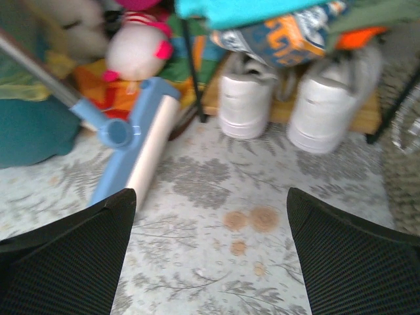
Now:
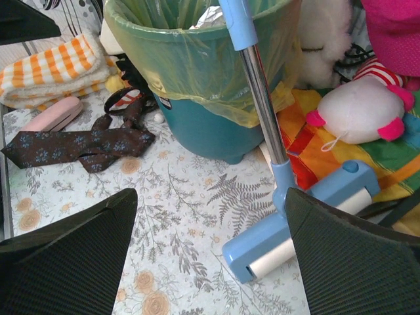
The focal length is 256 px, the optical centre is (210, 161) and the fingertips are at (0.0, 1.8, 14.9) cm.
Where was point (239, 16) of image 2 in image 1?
out of view
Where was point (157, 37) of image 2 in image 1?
out of view
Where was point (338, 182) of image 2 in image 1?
[142, 101]
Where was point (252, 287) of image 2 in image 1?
[140, 224]
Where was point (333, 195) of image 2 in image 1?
[144, 112]
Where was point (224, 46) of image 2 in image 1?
out of view
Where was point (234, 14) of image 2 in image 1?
out of view
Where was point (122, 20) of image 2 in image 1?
out of view
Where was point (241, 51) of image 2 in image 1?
out of view
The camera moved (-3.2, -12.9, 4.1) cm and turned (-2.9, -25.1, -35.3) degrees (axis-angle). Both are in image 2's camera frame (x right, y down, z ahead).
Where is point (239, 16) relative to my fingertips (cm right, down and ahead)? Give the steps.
Same point in image 1: out of view, so can't triangulate
Estimated depth: about 22.2 cm
Right of the camera = (x - centre x) * depth / focal length = (239 - 210) * 22.2 / 256 = 2.5 cm
Down from the camera = (y - centre y) * depth / focal length = (16 - 161) * 22.2 / 256 = -12.6 cm
From the fingertips = (right, down, depth) - fingertips = (2.5, -12.6, 22.2) - (0.0, 1.8, 14.9) = (2.5, -14.4, 7.3) cm
Would the fingertips close on that exact spot? no
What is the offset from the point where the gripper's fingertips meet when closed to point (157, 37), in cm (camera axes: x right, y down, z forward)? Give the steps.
Same point in image 1: out of view, so can't triangulate
Estimated depth: about 26.1 cm
Right of the camera = (x - centre x) * depth / focal length = (157 - 210) * 26.1 / 256 = -5.4 cm
Down from the camera = (y - centre y) * depth / focal length = (37 - 161) * 26.1 / 256 = -12.6 cm
From the fingertips = (right, down, depth) - fingertips = (-5.4, -12.6, 26.1) - (0.0, 1.8, 14.9) = (-5.4, -14.4, 11.2) cm
Would the fingertips close on that exact spot? no
